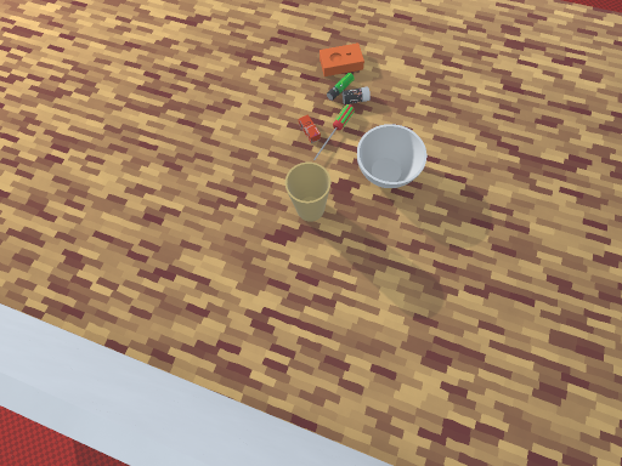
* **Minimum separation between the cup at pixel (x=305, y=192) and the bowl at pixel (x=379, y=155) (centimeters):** 7 centimetres
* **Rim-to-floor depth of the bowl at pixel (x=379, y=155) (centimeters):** 6 centimetres
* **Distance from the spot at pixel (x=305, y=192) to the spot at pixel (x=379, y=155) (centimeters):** 16 centimetres
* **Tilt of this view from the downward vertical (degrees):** 20°
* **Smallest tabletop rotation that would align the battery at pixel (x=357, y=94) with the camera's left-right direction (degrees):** 10°
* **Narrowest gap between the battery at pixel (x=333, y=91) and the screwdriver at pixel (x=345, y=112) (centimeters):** 3 centimetres
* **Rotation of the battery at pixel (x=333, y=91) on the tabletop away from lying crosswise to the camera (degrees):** 48°
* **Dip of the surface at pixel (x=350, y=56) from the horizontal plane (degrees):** 0°
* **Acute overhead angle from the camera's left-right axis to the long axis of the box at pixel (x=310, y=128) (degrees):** 61°
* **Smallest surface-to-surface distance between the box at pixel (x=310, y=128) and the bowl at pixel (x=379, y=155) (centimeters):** 9 centimetres
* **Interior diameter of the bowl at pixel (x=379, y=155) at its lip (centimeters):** 11 centimetres
